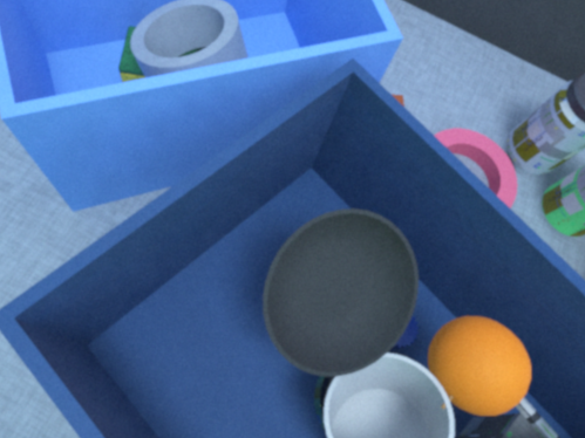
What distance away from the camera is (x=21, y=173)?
0.466m

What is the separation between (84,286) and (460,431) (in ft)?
1.176

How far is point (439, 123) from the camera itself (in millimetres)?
567

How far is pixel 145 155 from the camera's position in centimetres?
41.0

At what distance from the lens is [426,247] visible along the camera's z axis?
0.442m

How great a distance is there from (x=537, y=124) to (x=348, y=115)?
24.2 cm

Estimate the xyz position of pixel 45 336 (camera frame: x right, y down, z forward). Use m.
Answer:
(-0.158, 0.075, 0.300)

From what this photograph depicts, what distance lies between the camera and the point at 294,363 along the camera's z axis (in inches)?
12.21

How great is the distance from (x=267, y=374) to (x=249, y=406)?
32 mm

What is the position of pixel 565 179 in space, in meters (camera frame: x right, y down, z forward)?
(0.297, -0.043, 0.516)

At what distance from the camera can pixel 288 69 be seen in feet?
1.200

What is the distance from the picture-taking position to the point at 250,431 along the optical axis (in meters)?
0.417

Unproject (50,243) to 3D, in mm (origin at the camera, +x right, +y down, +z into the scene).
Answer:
(-230, 23, 448)

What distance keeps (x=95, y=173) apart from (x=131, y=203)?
6.9 cm

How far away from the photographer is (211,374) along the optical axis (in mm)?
428

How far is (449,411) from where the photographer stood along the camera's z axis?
1.024ft
